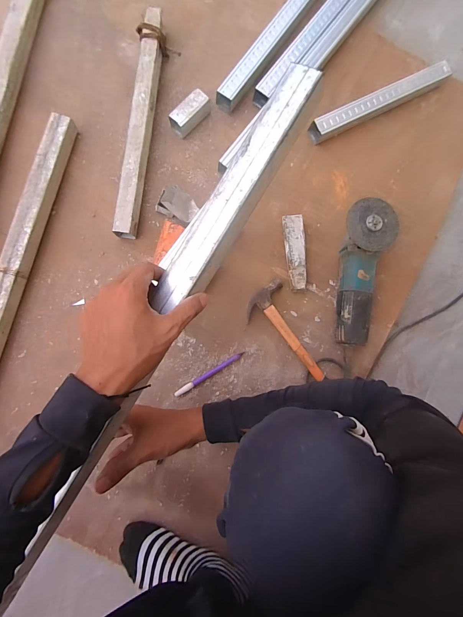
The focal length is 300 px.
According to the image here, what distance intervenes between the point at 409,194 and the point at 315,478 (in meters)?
0.665

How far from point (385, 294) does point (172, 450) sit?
511 millimetres

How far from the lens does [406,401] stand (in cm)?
30.7

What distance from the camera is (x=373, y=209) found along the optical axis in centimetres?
55.4

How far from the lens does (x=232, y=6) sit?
26.45 inches

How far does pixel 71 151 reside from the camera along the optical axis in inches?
23.44

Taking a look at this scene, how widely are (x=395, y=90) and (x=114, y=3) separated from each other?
2.059 feet

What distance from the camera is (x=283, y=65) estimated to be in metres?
0.624

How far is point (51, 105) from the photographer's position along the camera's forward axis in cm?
61.1

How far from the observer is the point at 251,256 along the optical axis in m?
0.607

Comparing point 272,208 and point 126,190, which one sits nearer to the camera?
point 126,190

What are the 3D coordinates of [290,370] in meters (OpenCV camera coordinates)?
(0.116, 0.123, 0.599)

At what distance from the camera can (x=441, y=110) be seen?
2.288 feet

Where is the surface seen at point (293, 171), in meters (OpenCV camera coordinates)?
(0.129, -0.288, 0.638)

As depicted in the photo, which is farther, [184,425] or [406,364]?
[406,364]

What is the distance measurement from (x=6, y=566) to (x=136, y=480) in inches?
14.06

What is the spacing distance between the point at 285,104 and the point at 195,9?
58.6 centimetres

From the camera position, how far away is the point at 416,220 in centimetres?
64.1

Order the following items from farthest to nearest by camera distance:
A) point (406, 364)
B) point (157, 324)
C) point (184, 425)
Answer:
point (406, 364), point (184, 425), point (157, 324)

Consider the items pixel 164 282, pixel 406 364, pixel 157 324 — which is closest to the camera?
pixel 157 324

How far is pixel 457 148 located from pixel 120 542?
105.4 centimetres

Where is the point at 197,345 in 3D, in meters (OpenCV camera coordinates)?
(-0.066, 0.071, 0.585)
